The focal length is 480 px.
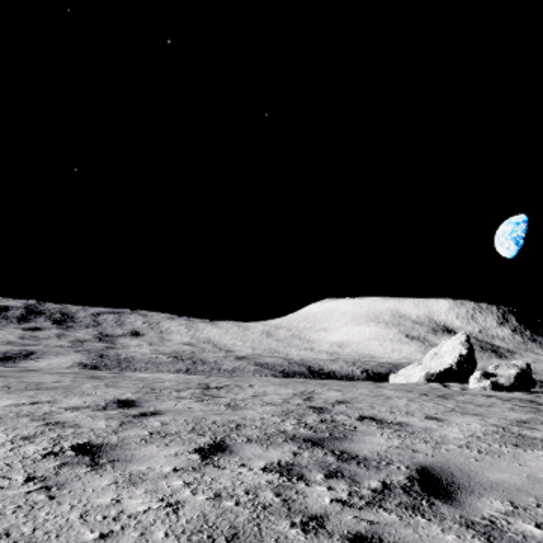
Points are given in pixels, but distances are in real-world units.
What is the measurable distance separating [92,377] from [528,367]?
645 inches

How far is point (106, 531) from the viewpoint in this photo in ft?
7.69

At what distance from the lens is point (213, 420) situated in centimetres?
593

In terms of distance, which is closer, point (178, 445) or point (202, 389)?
point (178, 445)

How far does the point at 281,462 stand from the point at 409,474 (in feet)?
3.45

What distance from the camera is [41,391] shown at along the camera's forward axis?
29.3 ft

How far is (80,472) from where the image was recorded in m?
3.35

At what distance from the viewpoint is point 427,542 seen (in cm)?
223

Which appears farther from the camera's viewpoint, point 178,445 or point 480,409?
point 480,409

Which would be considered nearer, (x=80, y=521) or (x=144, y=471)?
(x=80, y=521)

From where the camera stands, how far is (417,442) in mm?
4939

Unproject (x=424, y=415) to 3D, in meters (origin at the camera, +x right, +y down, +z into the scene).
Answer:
(2.47, 2.37, 7.30)

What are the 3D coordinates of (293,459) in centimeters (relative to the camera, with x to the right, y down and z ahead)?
(20, 166, 397)

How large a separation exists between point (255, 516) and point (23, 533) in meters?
1.16

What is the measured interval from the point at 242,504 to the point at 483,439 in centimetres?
367

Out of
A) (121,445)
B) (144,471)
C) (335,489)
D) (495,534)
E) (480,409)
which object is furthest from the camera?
(480,409)

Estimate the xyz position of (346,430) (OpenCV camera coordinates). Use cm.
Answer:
(92, 199, 560)

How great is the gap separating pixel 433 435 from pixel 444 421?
1.36 meters

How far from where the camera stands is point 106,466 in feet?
11.5

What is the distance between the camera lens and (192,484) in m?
3.11

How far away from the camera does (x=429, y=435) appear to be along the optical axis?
5.44 meters

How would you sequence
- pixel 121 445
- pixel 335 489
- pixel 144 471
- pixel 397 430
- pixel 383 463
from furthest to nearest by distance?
pixel 397 430, pixel 121 445, pixel 383 463, pixel 144 471, pixel 335 489

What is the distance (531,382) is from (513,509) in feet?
60.1
